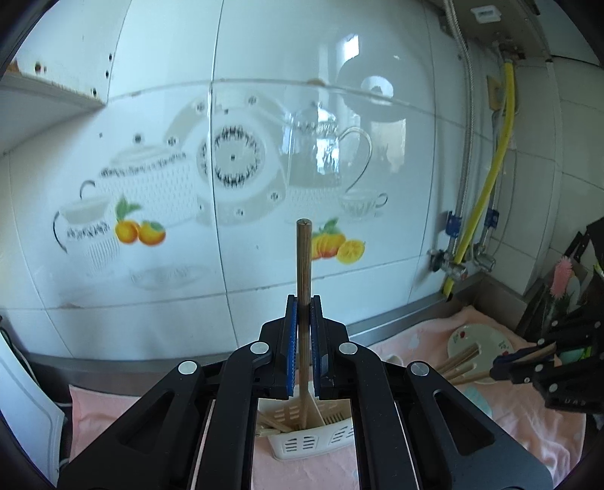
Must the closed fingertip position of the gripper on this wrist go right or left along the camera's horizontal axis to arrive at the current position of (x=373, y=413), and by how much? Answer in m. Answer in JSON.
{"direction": "right", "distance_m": 0.019}

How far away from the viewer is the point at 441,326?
0.433m

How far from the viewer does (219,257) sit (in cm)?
25.8

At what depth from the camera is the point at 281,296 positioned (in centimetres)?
31.0

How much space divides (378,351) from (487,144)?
1.647 ft

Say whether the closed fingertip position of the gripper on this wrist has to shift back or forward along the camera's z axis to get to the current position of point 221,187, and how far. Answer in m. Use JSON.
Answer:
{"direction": "forward", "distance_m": 0.101}

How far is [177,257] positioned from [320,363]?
0.226 m

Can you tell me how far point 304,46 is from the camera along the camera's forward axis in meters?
0.197

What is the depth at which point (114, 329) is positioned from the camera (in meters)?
0.233

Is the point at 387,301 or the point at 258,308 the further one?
the point at 387,301

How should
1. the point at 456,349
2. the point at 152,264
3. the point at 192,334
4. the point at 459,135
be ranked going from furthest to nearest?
1. the point at 456,349
2. the point at 459,135
3. the point at 192,334
4. the point at 152,264

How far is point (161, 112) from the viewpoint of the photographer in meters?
0.176

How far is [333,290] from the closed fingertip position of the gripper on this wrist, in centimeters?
21.6

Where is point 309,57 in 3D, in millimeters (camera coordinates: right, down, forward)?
(6, -216, 205)

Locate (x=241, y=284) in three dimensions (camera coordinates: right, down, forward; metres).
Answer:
(-0.079, 0.051, 0.281)

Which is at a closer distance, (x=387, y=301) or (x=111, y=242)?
(x=111, y=242)

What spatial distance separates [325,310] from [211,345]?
0.181m

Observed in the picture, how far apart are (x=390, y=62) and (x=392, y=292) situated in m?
0.381

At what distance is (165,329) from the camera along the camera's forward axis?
26.4cm

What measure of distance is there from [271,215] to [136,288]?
19.6 cm

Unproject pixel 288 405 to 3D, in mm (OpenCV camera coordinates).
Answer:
(-20, 205, 242)

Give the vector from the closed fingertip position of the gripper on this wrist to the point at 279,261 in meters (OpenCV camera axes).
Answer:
(-0.031, -0.013, 0.158)

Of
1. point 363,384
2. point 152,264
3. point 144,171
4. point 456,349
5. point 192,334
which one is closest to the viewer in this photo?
point 363,384

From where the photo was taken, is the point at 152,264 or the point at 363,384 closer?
the point at 363,384

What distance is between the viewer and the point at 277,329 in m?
0.095

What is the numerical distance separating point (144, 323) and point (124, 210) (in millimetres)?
155

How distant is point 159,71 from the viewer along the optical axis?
0.510 ft
